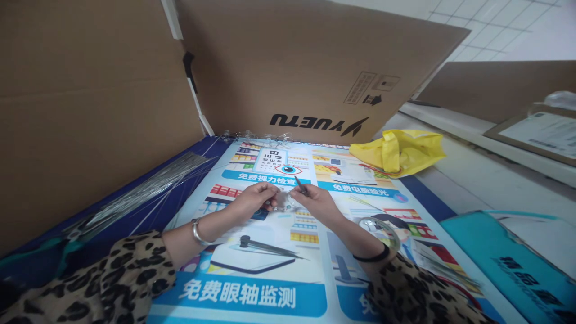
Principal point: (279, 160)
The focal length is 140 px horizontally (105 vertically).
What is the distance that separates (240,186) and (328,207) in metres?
0.218

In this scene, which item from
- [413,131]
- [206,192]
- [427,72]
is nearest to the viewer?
[206,192]

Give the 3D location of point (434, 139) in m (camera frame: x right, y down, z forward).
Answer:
(0.480, -0.086, 0.440)

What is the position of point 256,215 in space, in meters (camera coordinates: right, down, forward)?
(-0.049, 0.157, 0.307)

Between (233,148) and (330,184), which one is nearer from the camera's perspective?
(330,184)

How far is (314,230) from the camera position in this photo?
0.294 m

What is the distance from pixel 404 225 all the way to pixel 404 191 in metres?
0.154

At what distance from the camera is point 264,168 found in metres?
0.437

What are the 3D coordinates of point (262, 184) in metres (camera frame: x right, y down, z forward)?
(-0.036, 0.068, 0.309)

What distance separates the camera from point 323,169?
0.469 m

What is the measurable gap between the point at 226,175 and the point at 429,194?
0.616 m

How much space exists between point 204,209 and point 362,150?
56.6 centimetres

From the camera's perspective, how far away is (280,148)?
539 mm

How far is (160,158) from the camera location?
1.256 ft

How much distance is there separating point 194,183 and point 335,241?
360 millimetres

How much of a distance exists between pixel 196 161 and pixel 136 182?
0.464 ft

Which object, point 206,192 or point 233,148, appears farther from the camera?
point 233,148

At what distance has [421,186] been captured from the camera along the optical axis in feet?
1.540

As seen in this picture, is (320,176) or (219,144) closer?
(320,176)

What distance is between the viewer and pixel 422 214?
1.198 ft

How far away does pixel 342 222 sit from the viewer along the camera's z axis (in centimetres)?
24.7

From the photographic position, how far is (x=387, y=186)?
0.442m

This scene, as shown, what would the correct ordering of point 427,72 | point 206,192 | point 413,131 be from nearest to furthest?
point 206,192, point 427,72, point 413,131
